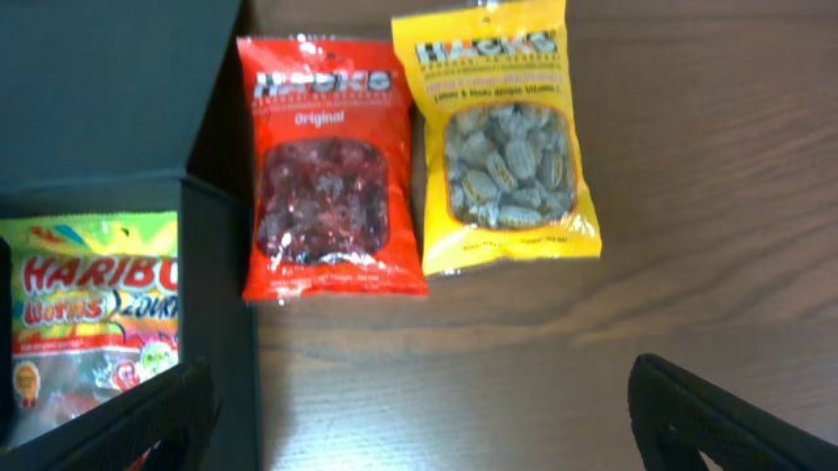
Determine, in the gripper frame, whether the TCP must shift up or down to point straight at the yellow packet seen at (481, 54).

Shift up.

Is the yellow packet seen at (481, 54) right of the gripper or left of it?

Right, I think.

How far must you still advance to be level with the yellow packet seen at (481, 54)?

Still 212 mm.

